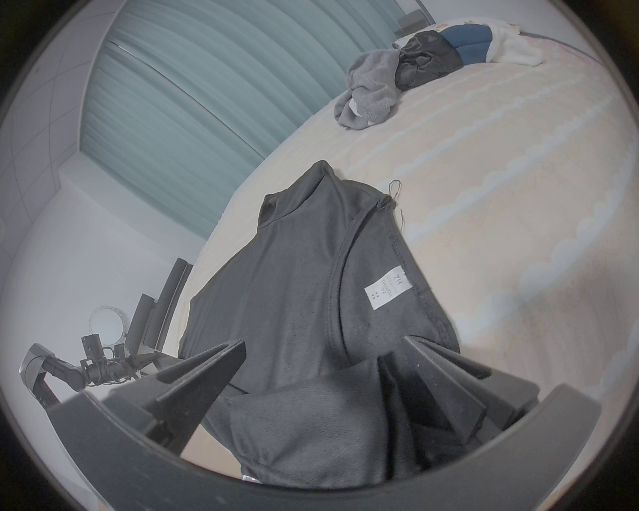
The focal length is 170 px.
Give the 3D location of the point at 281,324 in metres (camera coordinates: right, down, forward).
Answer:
(-0.038, 0.070, 0.166)

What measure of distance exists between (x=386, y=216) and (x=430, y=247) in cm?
4.9

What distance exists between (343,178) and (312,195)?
0.05m

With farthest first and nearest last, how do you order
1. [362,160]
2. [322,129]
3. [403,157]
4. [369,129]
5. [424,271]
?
[322,129] → [369,129] → [362,160] → [403,157] → [424,271]

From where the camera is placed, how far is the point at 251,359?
0.548 feet

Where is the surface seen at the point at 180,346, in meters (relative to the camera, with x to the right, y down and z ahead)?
(-0.398, 0.262, 0.376)

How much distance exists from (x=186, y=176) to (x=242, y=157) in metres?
0.72

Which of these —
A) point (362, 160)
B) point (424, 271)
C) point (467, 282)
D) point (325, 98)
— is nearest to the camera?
point (467, 282)

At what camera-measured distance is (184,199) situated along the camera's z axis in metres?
1.69

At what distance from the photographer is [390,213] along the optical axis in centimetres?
14.4

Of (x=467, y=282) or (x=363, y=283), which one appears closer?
(x=467, y=282)

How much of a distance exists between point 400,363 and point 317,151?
44.1 centimetres

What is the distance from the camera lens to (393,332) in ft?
0.32

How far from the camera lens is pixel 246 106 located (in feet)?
3.40

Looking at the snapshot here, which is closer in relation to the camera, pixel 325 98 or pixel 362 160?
pixel 362 160

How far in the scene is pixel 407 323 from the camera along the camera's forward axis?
0.10 meters

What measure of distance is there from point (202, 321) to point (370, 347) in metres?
0.41

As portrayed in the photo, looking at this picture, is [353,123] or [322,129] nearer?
[353,123]

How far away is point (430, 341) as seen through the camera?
0.267ft

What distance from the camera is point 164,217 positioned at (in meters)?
1.83

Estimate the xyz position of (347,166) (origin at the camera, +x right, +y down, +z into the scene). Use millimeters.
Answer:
(43, -136, 247)

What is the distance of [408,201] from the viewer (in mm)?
142

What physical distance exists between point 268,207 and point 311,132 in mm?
466
